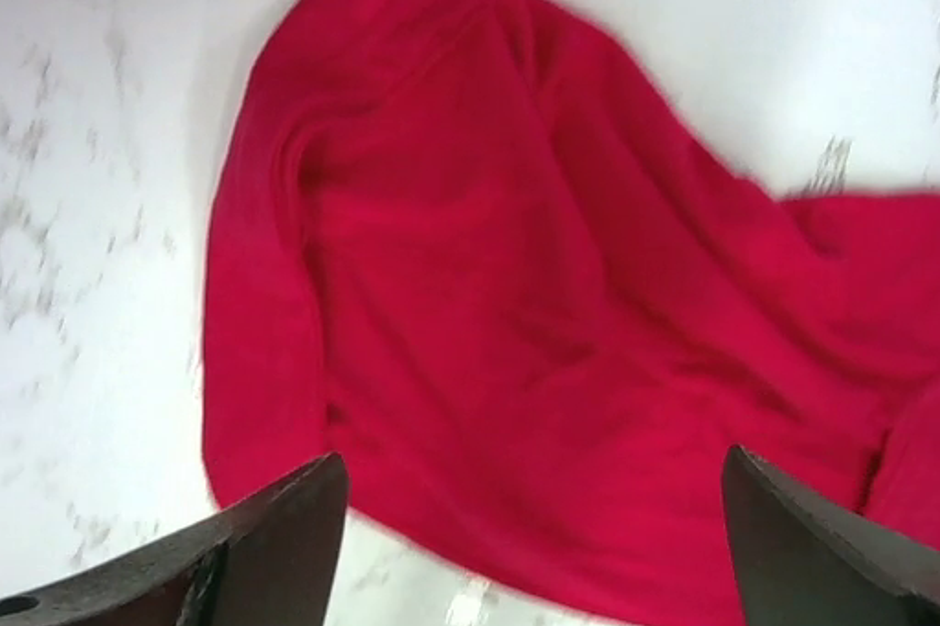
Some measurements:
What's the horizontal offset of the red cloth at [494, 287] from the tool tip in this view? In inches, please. 0.7 in left
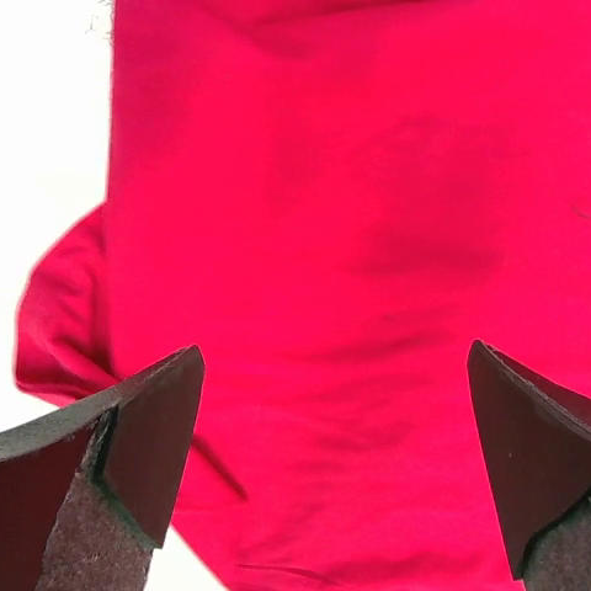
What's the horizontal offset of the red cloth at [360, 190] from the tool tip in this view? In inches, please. 0.5 in right
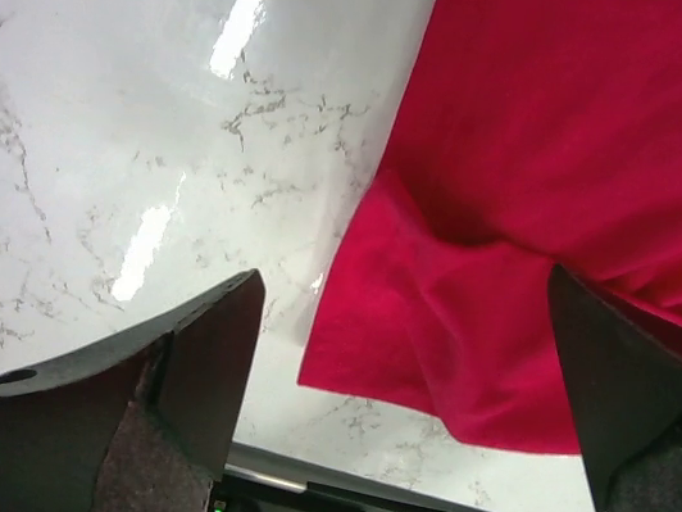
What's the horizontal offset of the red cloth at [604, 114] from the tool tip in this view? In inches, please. 2.5 in right
